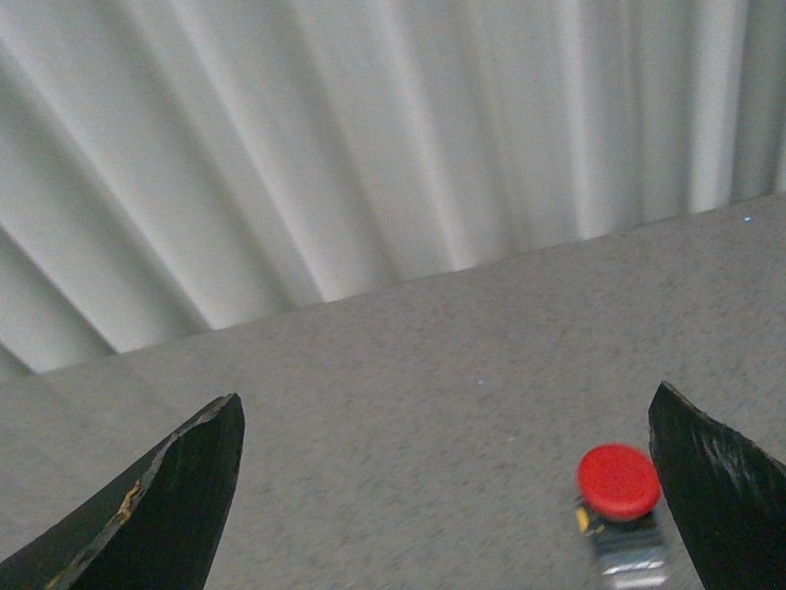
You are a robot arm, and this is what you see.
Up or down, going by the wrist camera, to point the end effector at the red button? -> Down.
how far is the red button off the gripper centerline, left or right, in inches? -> Right by 4.1 in.
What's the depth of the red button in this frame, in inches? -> Roughly 9.5 in.
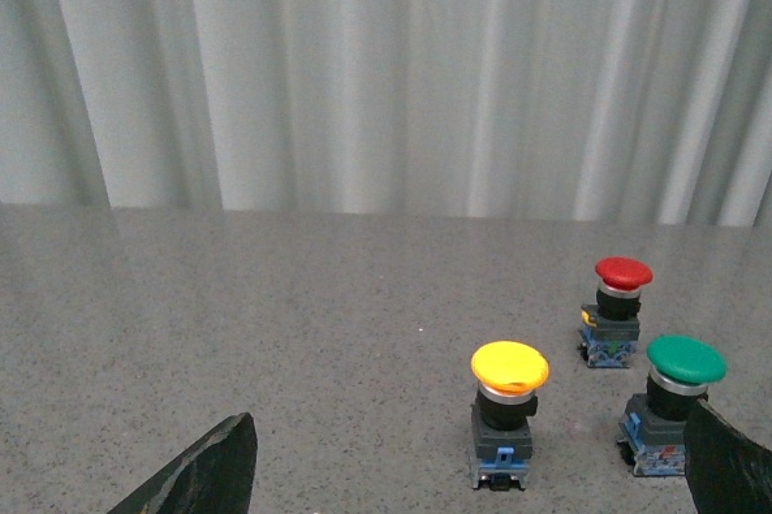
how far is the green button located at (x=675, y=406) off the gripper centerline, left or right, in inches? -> Right by 5.0 in.
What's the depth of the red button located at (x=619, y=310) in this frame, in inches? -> Roughly 14.2 in.
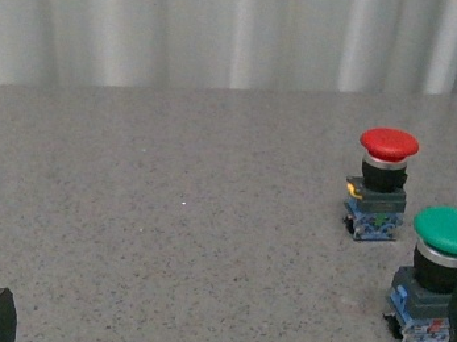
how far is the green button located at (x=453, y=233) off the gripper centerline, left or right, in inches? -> Right by 5.1 in.
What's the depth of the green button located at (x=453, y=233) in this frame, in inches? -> Roughly 10.2 in.
